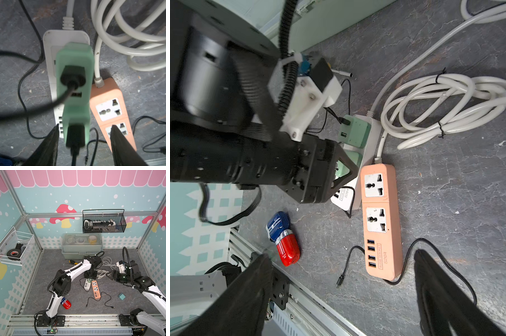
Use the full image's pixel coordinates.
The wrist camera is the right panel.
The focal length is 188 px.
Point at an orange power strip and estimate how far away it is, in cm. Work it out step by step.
Position in the image: (381, 221)
Edges: (363, 223), (399, 221)
Apparent size = sqrt((399 - 363)**2 + (223 - 221)**2) = 36 px
Real size ~ 5.6 cm
Distance = focal length * real size / apparent size = 188 * 5.6 / 36 = 29.2 cm
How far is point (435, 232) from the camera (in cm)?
26.2
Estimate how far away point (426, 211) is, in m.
0.273
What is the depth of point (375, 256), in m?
0.286
